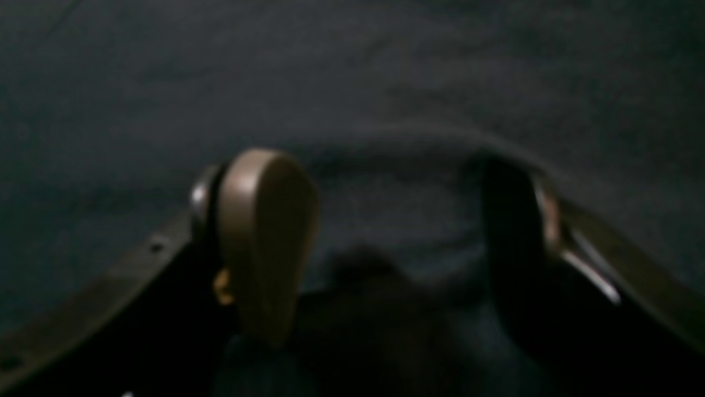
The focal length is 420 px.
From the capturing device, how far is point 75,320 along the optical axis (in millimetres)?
63

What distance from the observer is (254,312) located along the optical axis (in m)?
0.089

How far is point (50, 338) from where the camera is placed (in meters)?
0.060

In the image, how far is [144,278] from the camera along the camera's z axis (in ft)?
0.237

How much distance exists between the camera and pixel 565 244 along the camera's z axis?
0.243ft

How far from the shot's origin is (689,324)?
5.3 centimetres
